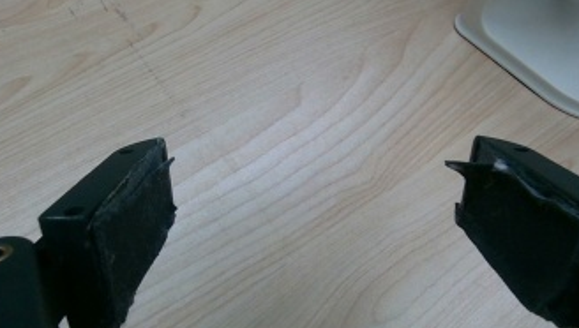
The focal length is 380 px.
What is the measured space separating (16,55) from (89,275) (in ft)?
0.742

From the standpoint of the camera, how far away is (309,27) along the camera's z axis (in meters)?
0.264

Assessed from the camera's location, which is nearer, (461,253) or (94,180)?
(94,180)

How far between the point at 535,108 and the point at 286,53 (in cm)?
16.2

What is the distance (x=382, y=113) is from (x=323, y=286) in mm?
109

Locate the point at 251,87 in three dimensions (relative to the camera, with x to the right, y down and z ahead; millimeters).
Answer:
(-23, -47, 234)

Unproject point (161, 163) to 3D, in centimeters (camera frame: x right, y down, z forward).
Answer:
(-3.4, 0.0, 10.1)

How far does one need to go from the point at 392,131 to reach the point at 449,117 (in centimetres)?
3.9

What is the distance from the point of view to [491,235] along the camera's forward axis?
9.3 centimetres

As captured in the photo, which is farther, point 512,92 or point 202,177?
point 512,92

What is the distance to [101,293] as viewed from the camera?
0.073 metres

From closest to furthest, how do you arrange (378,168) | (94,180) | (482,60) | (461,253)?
1. (94,180)
2. (461,253)
3. (378,168)
4. (482,60)

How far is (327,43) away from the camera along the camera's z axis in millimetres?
257

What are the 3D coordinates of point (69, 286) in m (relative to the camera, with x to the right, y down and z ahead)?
(-0.042, 0.023, 0.072)

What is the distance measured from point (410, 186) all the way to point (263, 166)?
3.16 inches

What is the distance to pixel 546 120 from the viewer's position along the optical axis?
237mm

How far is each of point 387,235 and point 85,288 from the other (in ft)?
0.492

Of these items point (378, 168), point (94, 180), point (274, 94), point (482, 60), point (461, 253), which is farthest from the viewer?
point (482, 60)

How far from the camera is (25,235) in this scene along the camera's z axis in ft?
0.593

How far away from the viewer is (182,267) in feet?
0.586

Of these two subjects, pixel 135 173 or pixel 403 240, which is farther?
pixel 403 240

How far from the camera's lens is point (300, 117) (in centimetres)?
22.5

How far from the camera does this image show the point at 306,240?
189 millimetres
